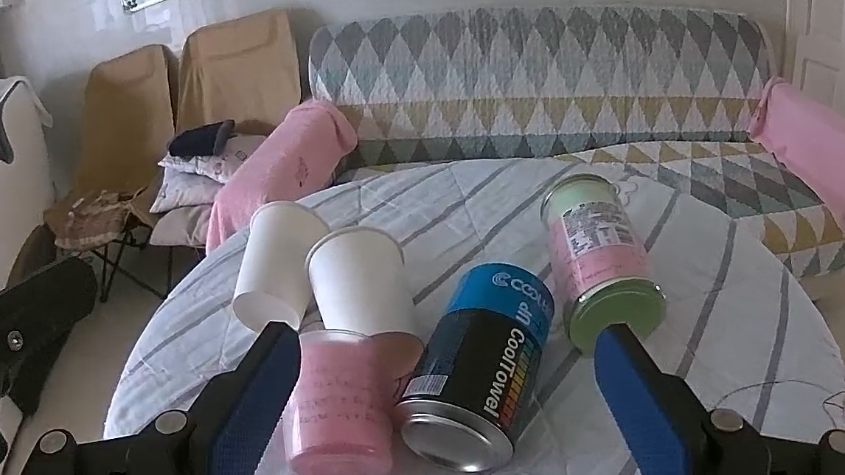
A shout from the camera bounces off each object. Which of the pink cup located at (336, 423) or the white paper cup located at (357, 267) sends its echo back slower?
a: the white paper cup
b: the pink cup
a
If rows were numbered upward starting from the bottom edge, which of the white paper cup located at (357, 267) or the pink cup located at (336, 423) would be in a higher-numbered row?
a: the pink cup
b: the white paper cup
b
